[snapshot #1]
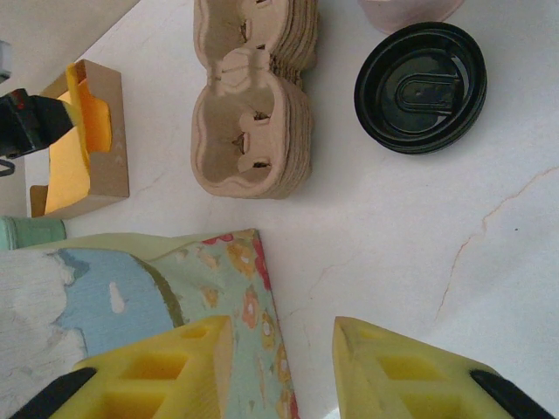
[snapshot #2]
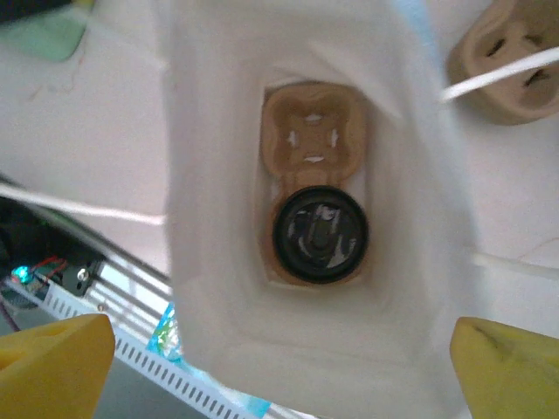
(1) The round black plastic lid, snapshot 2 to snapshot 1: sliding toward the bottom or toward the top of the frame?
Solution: toward the top
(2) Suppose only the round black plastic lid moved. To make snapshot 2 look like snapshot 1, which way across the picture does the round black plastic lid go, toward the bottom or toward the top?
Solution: toward the top
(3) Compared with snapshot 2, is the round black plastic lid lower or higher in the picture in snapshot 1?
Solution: higher
